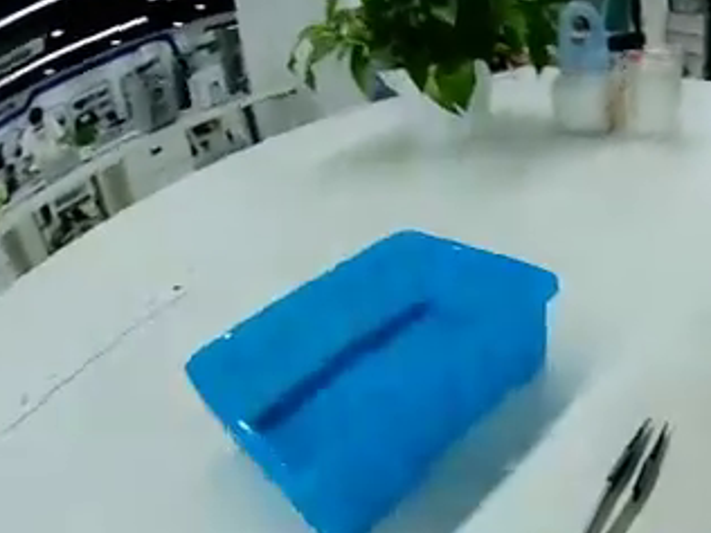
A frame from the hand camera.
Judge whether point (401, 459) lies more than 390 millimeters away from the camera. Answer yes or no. no
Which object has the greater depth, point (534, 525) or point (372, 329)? point (372, 329)
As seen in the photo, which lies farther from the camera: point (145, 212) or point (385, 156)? point (145, 212)
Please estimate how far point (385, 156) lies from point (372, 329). 450 millimeters
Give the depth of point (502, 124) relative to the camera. 755 millimeters
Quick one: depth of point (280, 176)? 736 millimeters
